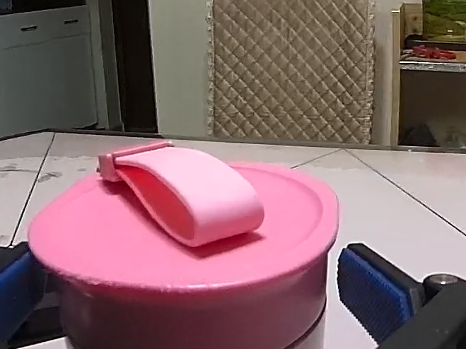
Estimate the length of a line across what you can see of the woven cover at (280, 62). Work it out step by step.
True size ≈ 41.2 cm
Opposite edges: (208, 61), (374, 64)
Apparent size = √((374 - 208)² + (64 - 61)²) = 166 px
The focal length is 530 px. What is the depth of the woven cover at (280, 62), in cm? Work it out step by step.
Depth = focal length · true size / apparent size = 530 · 41.2 / 166 = 131.5 cm
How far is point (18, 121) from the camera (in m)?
2.712
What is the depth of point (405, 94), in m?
1.215
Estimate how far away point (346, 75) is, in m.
1.217
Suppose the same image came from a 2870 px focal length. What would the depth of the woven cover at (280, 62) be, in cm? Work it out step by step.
Depth = focal length · true size / apparent size = 2870 · 41.2 / 166 = 712.3 cm
